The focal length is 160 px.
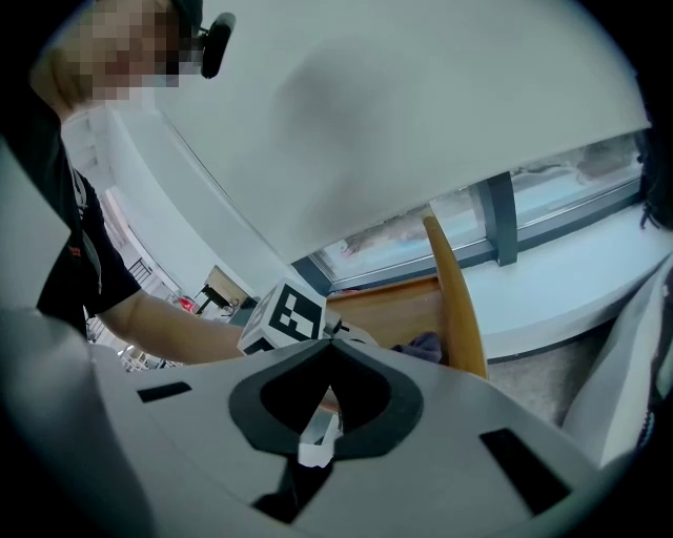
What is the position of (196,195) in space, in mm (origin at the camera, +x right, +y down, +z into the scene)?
(-626, -308, 546)

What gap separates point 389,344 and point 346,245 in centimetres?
90.9

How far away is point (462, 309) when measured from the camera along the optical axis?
0.119m

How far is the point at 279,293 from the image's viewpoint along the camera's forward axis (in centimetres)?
14.3

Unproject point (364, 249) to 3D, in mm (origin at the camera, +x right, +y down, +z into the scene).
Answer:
(200, -102, 1082)

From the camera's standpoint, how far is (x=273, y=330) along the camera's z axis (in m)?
0.116

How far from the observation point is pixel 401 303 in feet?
1.124

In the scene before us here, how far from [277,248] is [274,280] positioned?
159 mm

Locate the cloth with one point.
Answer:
(425, 343)

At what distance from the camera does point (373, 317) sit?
360 millimetres

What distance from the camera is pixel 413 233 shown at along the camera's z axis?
0.822 meters

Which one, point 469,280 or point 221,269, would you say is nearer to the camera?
point 469,280

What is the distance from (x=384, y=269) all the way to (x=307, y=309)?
0.722 metres

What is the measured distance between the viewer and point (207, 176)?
1.918 feet

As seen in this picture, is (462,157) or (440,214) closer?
(462,157)

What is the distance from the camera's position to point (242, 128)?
40.8 cm

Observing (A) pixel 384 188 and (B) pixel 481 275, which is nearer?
(A) pixel 384 188

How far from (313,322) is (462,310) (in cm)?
14.0
